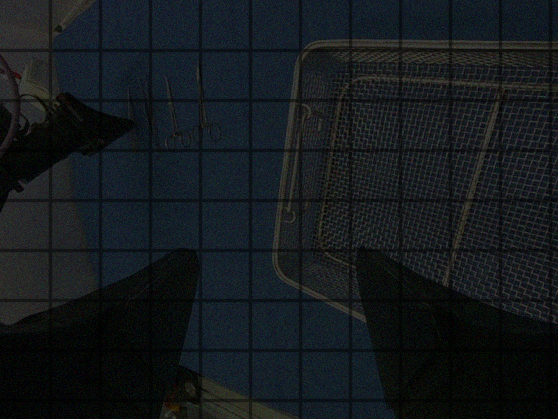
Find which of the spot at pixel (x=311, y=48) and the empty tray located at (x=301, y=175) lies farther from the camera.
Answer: I think the empty tray located at (x=301, y=175).
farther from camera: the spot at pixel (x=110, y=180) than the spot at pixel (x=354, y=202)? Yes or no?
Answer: Yes.
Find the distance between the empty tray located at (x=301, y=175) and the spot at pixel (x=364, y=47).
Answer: Looks like 13.6 centimetres.
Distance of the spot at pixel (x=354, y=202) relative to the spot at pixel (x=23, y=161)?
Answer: It comes to 46.8 centimetres.
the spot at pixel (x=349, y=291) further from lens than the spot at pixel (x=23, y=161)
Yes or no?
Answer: No.
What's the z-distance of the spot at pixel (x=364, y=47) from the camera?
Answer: 28.9 centimetres from the camera.
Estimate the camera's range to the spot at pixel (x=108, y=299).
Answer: Depth: 8.6 centimetres.
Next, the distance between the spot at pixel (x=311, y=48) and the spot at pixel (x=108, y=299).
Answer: Roughly 28.9 centimetres.
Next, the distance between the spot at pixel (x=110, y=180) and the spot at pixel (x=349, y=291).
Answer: About 58.6 centimetres apart.
